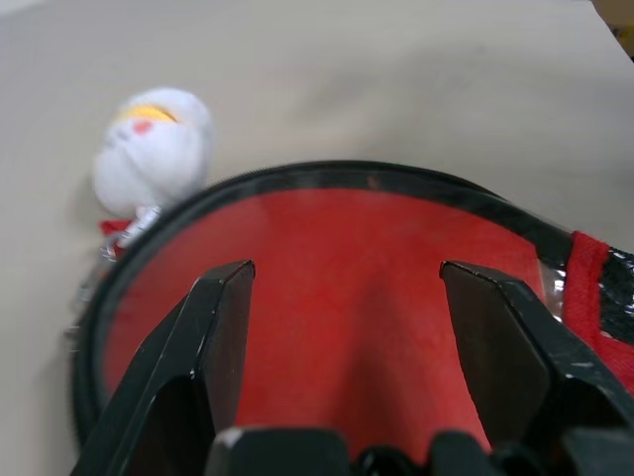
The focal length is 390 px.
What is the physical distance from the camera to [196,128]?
199 mm

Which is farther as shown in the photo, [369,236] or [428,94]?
[428,94]

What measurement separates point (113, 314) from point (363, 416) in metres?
0.091

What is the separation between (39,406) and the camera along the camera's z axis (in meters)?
0.120

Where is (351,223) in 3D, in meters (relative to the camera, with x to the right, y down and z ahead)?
(0.015, -0.007, 0.170)

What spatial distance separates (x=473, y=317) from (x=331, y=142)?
15.8cm

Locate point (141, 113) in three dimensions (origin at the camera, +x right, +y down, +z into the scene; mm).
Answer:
(-86, -62, 189)

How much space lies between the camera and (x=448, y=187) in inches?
7.08

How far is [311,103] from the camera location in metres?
0.252

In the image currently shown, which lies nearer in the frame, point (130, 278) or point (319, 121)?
point (130, 278)

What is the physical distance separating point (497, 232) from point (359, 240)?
0.057 metres

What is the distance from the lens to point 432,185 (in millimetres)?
182

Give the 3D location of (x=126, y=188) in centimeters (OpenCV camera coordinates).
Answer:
(-8.8, -2.4, 17.9)

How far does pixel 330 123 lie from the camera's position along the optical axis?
236 mm

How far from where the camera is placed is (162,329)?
0.068 metres

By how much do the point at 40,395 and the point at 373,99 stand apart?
23.4 cm

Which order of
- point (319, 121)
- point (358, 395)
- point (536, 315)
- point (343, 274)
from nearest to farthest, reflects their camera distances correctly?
1. point (536, 315)
2. point (358, 395)
3. point (343, 274)
4. point (319, 121)

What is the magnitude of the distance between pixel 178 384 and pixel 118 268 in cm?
10.4

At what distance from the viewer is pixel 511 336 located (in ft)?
0.228

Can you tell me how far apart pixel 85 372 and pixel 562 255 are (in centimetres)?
17.2

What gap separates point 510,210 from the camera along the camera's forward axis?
16.6 centimetres

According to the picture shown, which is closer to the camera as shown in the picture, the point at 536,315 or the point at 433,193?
the point at 536,315

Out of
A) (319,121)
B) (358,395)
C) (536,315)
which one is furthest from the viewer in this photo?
(319,121)
